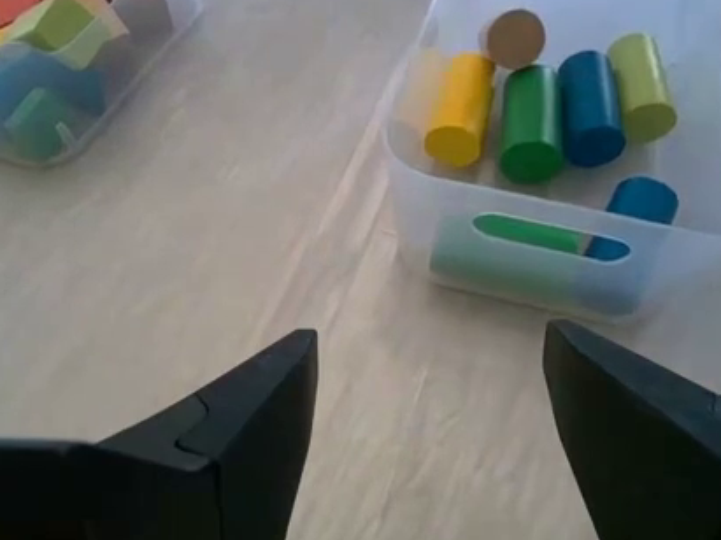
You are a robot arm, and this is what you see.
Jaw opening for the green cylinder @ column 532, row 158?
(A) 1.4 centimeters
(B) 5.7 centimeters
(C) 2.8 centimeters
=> C
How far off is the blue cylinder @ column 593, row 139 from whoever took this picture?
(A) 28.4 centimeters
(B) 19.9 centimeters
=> A
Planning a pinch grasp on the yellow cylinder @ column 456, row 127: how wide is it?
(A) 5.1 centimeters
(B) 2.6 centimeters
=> B
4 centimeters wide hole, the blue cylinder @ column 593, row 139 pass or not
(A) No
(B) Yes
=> B
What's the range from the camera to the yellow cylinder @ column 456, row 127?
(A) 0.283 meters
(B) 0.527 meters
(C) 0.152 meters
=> A
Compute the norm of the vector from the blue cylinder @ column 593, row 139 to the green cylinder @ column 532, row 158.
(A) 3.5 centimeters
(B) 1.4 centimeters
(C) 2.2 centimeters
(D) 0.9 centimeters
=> A
